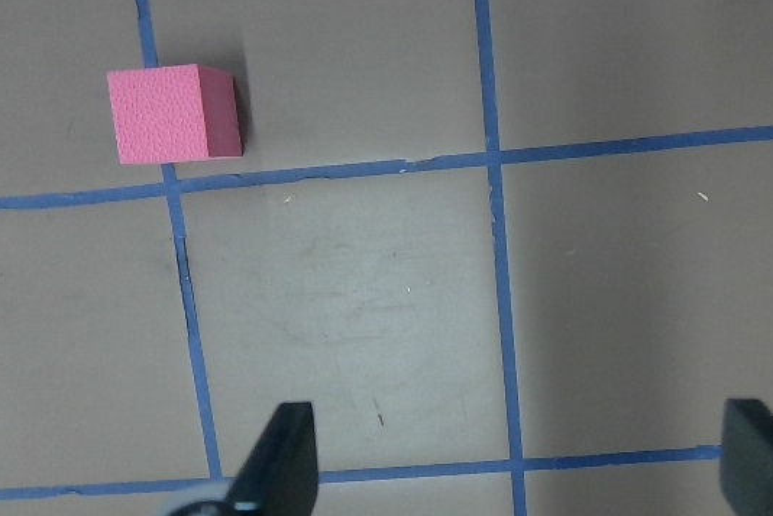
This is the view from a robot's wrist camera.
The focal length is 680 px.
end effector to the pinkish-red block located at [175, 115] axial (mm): 293
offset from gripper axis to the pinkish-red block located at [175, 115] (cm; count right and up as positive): [-20.8, 6.4]
